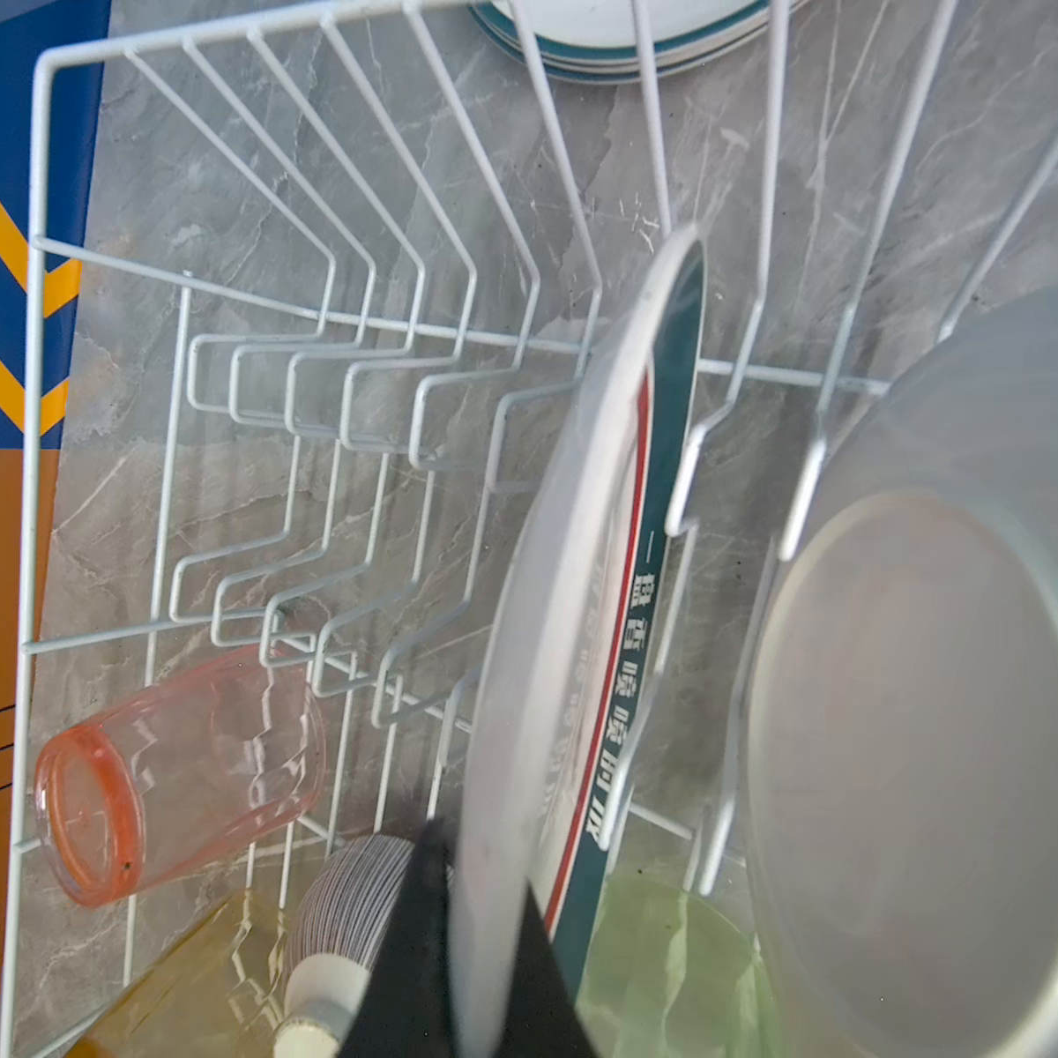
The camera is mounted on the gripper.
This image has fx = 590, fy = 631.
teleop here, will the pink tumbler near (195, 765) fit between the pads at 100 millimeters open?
Yes.

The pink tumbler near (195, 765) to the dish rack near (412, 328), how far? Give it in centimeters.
My estimate is 19.3 centimeters.

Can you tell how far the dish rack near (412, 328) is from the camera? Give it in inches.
10.6 inches from the camera.

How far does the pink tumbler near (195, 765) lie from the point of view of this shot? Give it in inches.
Around 9.2 inches.

